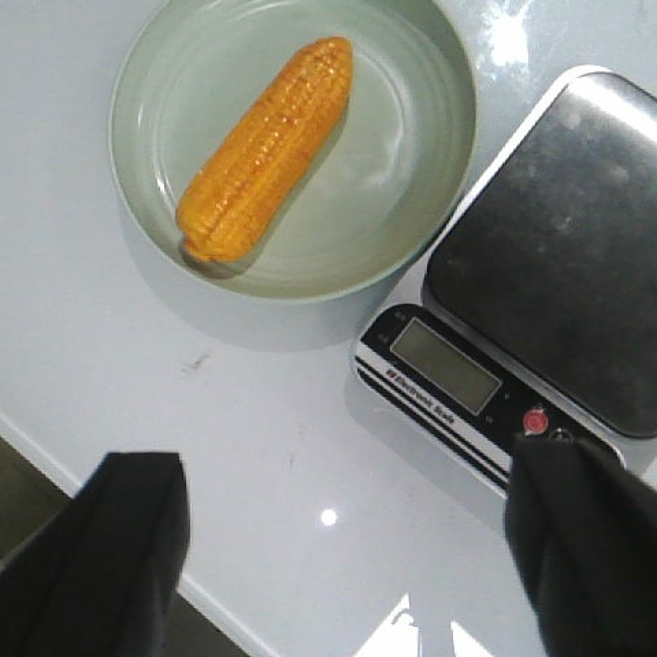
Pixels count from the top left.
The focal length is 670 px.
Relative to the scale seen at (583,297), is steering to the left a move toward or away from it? away from
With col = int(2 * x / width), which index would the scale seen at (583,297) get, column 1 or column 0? column 1
